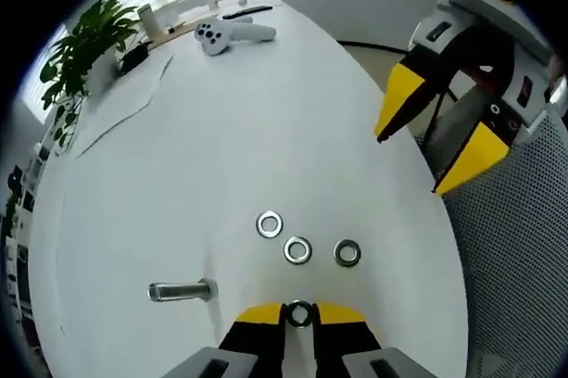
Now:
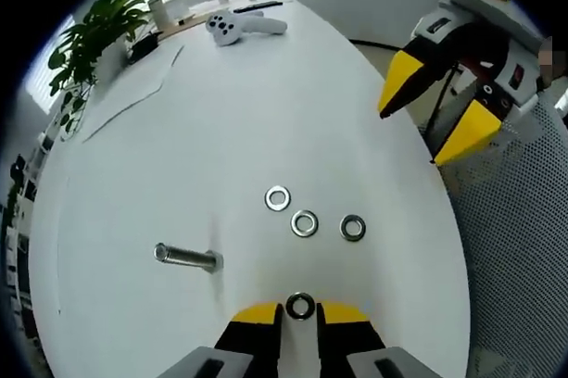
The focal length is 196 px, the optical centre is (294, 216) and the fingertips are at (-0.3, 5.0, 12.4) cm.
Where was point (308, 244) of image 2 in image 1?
[301, 270]
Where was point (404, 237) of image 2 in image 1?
[401, 258]
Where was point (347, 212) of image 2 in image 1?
[341, 237]
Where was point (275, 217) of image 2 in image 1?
[267, 243]
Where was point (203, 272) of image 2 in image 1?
[198, 299]
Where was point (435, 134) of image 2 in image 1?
[433, 146]
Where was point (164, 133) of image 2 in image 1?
[154, 152]
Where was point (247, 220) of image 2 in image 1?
[240, 244]
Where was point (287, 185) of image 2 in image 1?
[279, 211]
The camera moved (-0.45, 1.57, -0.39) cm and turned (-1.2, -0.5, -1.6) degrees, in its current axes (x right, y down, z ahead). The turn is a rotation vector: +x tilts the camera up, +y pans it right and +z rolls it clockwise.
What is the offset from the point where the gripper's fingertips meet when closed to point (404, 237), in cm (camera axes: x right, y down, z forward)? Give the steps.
Match in image 1: (401, 258)
Lens distortion: too large to triangulate
Depth: about 13.3 cm
Right of the camera: about 8.4 cm
Down from the camera: about 1.6 cm
Offset = (right, down, depth) - fingertips = (8.4, 1.6, 13.3) - (-0.3, 5.0, 12.4) = (8.7, -3.4, 0.9) cm
Between the fingers? no
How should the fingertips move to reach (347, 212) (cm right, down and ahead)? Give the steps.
Match in image 1: (341, 237)
Lens distortion: small
Corrected for the turn = (341, 237) rotated by (1.2, 0.5, 1.6) degrees = (342, 234)
Shift in y = 234 - 212 = 22 px
Pixels from centre = 234 - 216 = 18 px
Depth = (focal length * move down - pixels from centre * move ahead) / shift = (196 * 1.57 - 18 * (-0.39)) / 22 = (307.72 - (-7.02)) / 22 = 314.74 / 22 = 14.3 cm
Right of the camera = (x - centre x) * depth / focal length = (347 - 294) * 14.3 / 196 = 3.9 cm
Down from the camera = (y - centre y) * depth / focal length = (212 - 216) * 14.3 / 196 = -0.3 cm
Offset = (right, down, depth) - fingertips = (3.9, -0.3, 14.3) - (-0.3, 5.0, 12.4) = (4.2, -5.3, 1.9) cm
Between the fingers? no
